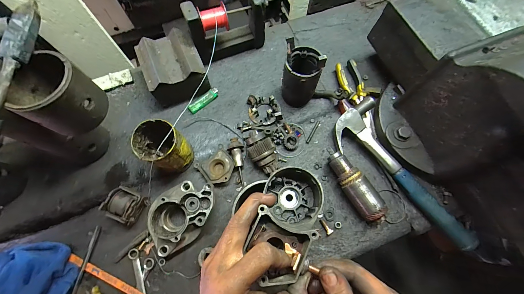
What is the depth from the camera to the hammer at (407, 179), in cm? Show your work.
Opposite edges: (357, 104), (467, 251)
Real size across the line of sight ≈ 36.5 cm
Size in pixels = √((467 - 357)² + (251 - 104)²) = 184 px
Focal length ≈ 220 px
Depth = focal length × real size / size in pixels = 220 × 36.5 / 184 = 43.6 cm
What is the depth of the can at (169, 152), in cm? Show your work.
Opposite edges: (133, 130), (193, 159)
Real size across the line of sight ≈ 12.7 cm
Size in pixels = √((193 - 133)² + (159 - 130)²) = 67 px
Depth = focal length × real size / size in pixels = 220 × 12.7 / 67 = 41.7 cm
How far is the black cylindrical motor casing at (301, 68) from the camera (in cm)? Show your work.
Opposite edges: (306, 46), (299, 107)
Real size across the line of sight ≈ 13.0 cm
Size in pixels = √((306 - 299)² + (107 - 46)²) = 61 px
Depth = focal length × real size / size in pixels = 220 × 13.0 / 61 = 46.9 cm
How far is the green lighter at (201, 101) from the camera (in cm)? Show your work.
Opposite edges: (189, 111), (218, 90)
Real size across the line of sight ≈ 8.2 cm
Size in pixels = √((218 - 189)² + (111 - 90)²) = 36 px
Depth = focal length × real size / size in pixels = 220 × 8.2 / 36 = 50.1 cm
